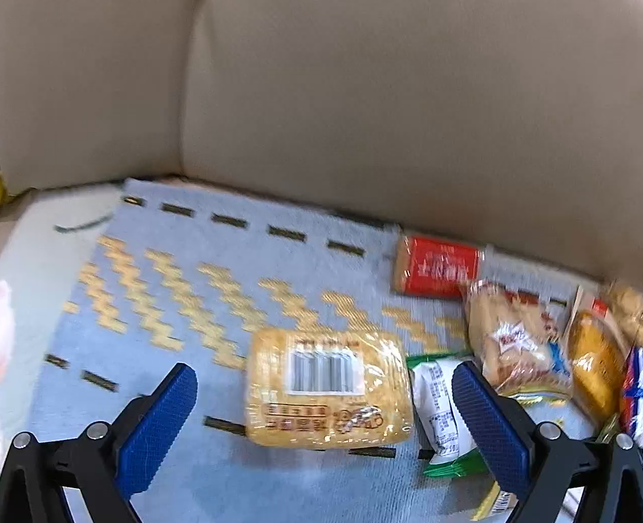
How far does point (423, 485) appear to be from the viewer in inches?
5.97

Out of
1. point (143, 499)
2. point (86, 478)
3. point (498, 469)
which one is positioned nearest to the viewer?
point (86, 478)

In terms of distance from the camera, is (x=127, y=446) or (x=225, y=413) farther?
(x=225, y=413)

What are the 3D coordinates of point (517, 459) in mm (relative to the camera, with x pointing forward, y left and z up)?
(59, -53, -51)

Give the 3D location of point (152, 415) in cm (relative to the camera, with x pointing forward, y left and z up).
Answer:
(7.5, 5.0, -4.4)

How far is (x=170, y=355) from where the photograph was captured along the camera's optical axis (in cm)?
17.6

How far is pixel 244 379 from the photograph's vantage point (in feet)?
0.579

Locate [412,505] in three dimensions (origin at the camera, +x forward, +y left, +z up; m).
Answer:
(0.143, -0.057, -0.147)

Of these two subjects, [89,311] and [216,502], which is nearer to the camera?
[216,502]

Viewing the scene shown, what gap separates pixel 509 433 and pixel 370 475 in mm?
121

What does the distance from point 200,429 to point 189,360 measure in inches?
1.75

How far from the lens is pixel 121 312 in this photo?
0.609 ft

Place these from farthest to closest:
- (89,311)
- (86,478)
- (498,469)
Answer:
1. (89,311)
2. (498,469)
3. (86,478)

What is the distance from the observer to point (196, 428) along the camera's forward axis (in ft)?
0.507

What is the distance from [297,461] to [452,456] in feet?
0.305

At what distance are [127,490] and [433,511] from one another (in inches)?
7.04

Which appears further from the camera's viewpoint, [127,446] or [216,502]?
[216,502]

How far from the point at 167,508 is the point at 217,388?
8.5cm

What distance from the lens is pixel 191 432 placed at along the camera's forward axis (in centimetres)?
15.2

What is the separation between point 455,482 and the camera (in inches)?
6.03

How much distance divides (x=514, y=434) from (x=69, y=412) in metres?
0.237

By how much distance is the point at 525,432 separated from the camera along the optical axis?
0.062 m

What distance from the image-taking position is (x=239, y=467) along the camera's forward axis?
14.6 cm
